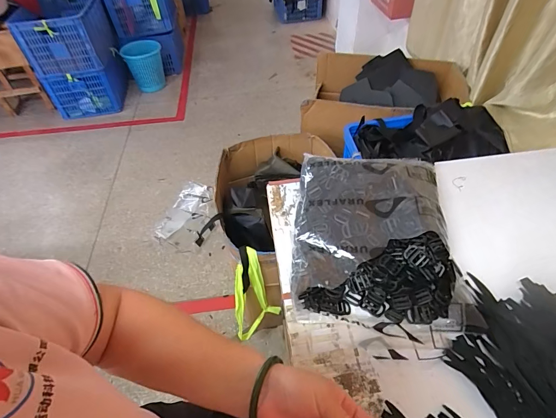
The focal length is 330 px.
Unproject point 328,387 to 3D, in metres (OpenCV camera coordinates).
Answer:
(0.049, 0.173, 0.319)

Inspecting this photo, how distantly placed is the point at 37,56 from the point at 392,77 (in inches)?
73.32

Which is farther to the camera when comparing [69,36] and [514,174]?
[69,36]

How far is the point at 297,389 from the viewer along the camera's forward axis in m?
0.314

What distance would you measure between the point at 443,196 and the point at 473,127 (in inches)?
19.34

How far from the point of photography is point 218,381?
0.340 meters

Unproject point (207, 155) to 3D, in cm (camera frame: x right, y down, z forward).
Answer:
(-38.5, -29.5, 180.8)

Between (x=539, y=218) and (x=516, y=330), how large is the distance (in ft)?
0.916

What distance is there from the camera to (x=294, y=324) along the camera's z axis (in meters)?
0.498

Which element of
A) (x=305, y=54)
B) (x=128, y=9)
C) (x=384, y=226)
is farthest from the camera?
(x=305, y=54)

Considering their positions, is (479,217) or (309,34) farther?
(309,34)

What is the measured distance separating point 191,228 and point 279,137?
607 millimetres

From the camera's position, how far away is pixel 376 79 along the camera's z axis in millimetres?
1412

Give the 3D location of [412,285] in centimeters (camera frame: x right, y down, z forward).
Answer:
(20.3, 11.5, 49.6)

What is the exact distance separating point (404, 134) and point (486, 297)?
681mm

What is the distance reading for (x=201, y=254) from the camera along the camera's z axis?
1.452 meters

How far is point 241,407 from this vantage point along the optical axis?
336 mm

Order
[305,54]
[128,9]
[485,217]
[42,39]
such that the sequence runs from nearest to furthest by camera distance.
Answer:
1. [485,217]
2. [42,39]
3. [128,9]
4. [305,54]

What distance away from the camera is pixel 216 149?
6.127 feet

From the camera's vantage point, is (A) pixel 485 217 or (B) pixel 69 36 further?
(B) pixel 69 36

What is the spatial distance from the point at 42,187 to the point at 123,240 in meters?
0.626

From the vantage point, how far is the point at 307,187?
0.631m

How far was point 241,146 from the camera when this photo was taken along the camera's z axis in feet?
3.875
